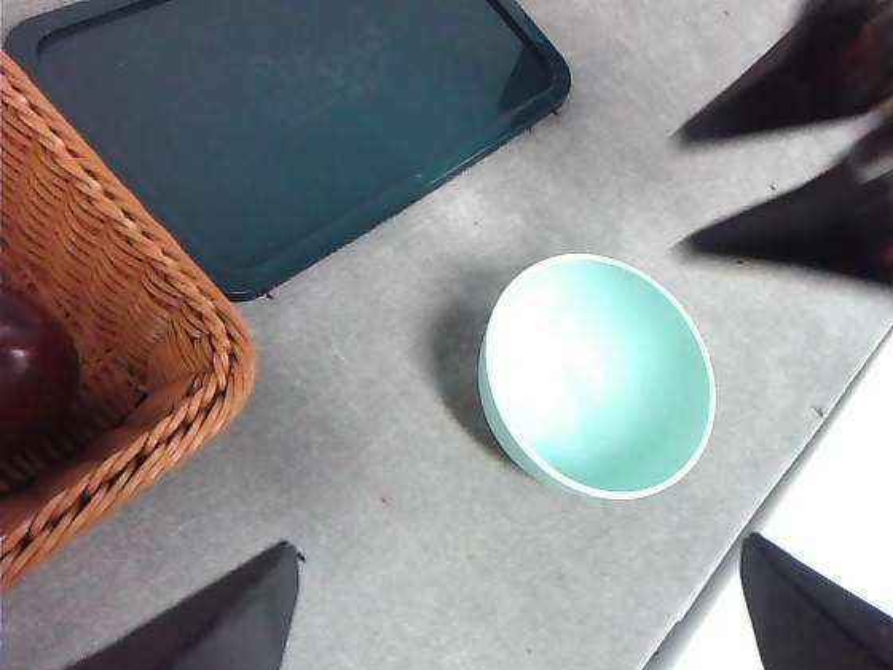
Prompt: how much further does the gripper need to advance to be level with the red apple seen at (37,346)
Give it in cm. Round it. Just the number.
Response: 13

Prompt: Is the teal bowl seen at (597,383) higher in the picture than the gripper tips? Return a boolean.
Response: true

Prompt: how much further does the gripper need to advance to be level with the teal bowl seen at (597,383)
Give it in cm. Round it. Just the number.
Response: 27

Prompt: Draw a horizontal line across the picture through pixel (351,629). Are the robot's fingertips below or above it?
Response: above

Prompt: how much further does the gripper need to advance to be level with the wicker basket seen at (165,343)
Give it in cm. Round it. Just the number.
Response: 16

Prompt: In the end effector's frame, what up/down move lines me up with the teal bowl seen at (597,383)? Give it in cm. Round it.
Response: down: 7

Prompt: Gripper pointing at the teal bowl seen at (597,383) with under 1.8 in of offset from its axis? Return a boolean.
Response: false

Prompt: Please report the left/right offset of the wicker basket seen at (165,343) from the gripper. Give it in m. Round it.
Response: left: 0.14

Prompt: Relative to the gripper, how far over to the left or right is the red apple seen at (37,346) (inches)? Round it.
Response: left: 6

